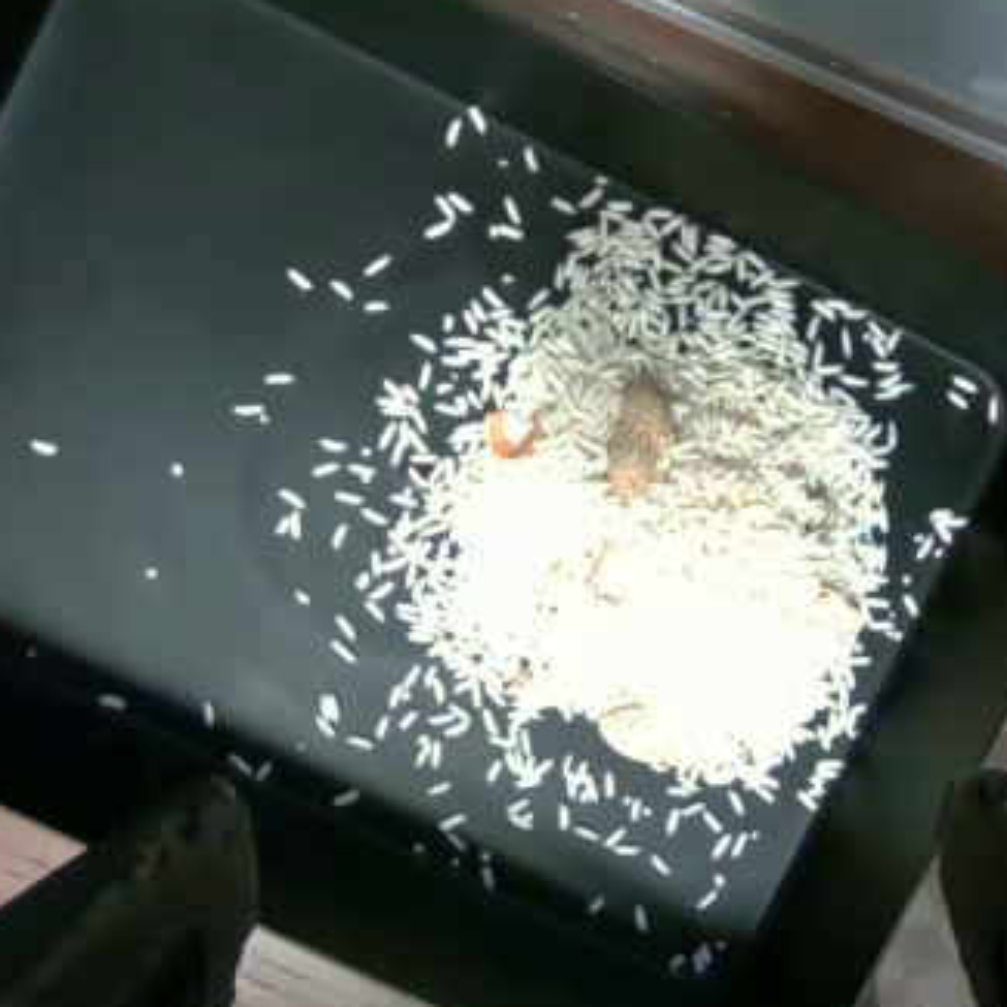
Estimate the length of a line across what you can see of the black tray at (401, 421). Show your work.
Physical size: about 17.4 cm
Edge pixels: (242, 751), (575, 62)
Size in the image = sqrt((575 - 242)^2 + (751 - 62)^2) = 765 px
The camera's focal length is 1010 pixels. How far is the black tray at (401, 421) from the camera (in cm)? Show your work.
Depth = focal length * physical size / size in the image = 1010 * 17.4 / 765 = 23.0 cm
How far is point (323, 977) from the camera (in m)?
0.245
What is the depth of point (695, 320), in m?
0.239
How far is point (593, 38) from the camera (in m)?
0.238
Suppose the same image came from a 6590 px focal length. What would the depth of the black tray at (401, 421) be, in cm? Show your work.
Depth = focal length * physical size / size in the image = 6590 * 17.4 / 765 = 149.9 cm
